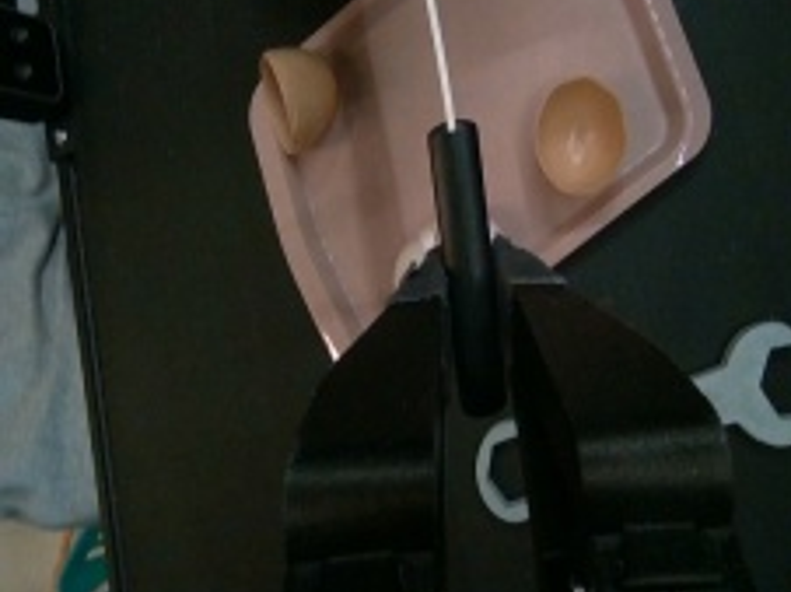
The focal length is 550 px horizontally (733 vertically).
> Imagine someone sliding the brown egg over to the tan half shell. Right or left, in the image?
left
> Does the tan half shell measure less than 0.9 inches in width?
no
